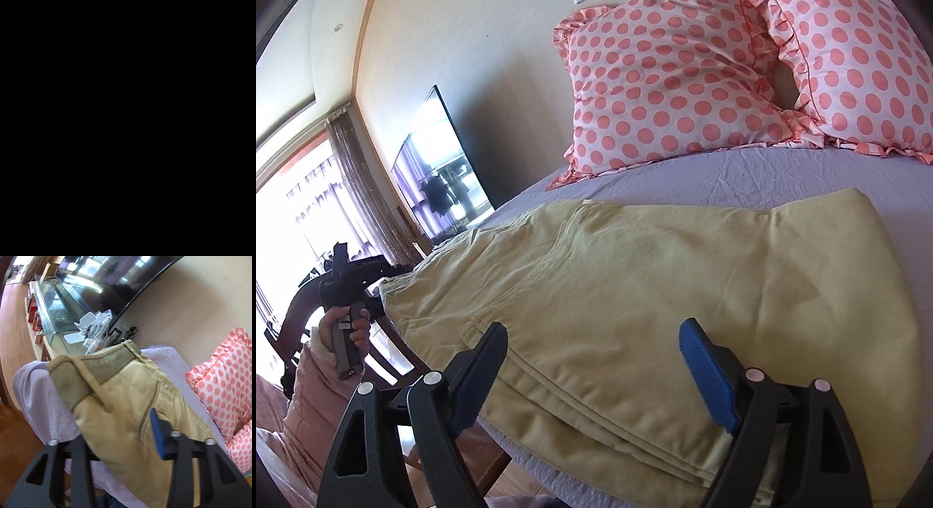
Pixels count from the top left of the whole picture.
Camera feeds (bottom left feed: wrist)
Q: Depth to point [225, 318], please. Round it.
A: 38 cm
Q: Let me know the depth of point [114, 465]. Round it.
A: 7 cm
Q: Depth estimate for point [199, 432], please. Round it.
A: 20 cm
